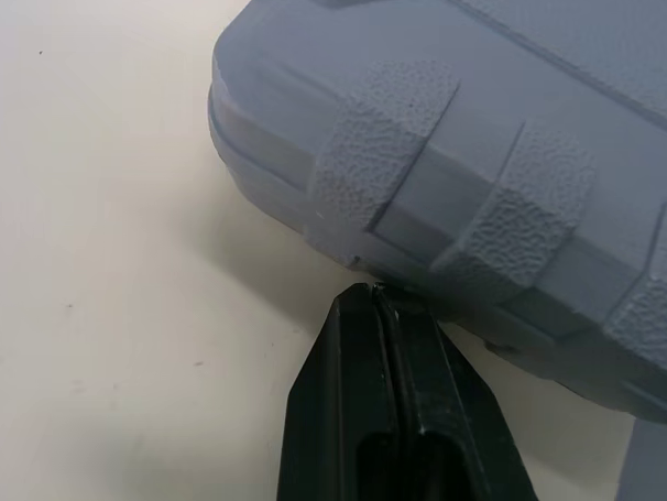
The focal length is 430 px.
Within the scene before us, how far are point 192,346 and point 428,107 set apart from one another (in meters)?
0.07

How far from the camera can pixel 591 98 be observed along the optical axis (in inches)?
2.59

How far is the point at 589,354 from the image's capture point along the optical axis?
0.07 m

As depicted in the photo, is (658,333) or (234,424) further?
(234,424)

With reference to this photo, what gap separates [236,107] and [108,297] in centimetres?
5.3

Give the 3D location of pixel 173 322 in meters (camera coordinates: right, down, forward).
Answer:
(-0.034, 0.015, 0.092)

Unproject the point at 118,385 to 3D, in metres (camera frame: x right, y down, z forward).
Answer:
(-0.044, 0.028, 0.088)

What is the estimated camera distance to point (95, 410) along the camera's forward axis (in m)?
0.09

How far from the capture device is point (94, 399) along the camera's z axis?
87 mm

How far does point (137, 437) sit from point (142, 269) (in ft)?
0.11

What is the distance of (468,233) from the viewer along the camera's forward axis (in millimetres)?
62

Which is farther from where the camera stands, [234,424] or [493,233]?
[234,424]

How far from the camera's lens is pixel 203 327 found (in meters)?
0.09

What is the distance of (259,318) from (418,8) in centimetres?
6.6

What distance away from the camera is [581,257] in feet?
0.20

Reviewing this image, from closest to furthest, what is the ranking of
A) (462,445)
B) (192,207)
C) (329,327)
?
(462,445)
(329,327)
(192,207)

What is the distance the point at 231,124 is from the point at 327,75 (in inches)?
0.70

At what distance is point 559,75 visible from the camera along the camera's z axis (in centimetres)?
6.6

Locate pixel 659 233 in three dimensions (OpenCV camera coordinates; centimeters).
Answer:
(4.6, -0.2, 6.0)

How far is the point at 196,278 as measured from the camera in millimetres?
95

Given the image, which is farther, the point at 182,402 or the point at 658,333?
the point at 182,402

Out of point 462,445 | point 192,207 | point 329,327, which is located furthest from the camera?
point 192,207
